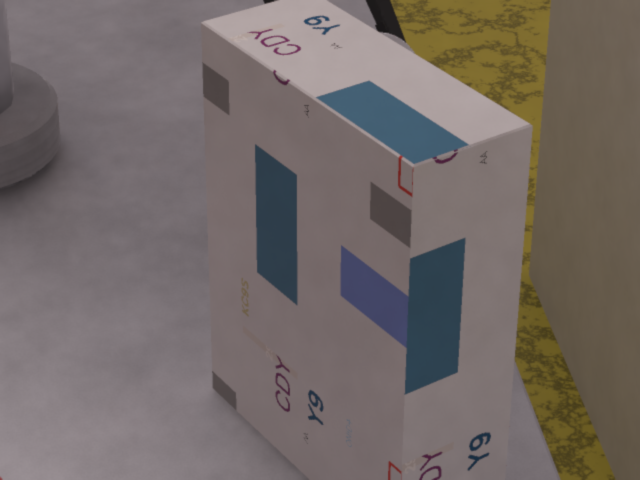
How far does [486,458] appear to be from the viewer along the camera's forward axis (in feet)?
2.617

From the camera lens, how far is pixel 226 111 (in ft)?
2.629

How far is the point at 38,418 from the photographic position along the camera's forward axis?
88.3 cm

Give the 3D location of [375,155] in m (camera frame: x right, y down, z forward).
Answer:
(0.022, -0.033, 0.708)

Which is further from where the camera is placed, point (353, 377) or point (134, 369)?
point (134, 369)

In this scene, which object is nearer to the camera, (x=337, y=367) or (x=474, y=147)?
(x=474, y=147)

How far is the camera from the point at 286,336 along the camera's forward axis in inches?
32.23

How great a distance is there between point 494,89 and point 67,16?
1382 millimetres

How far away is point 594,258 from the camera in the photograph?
6.144 feet

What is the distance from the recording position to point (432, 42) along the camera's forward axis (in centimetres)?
271.9

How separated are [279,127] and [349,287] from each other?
0.245 ft

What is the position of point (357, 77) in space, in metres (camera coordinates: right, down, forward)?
(0.016, -0.068, 0.750)

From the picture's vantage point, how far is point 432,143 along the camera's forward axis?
2.303 feet

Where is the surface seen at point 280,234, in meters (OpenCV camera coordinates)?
(-0.017, -0.002, 0.794)

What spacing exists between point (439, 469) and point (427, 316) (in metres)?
0.086

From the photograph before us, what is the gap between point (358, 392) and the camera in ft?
2.552

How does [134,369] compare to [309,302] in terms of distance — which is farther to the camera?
[134,369]

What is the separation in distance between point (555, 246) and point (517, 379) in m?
1.136

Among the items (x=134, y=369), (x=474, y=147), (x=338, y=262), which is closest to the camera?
(x=474, y=147)

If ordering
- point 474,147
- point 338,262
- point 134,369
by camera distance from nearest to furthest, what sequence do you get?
point 474,147, point 338,262, point 134,369

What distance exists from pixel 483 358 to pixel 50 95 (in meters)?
0.431

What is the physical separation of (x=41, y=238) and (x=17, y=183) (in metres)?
0.066

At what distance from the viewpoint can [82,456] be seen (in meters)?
0.858
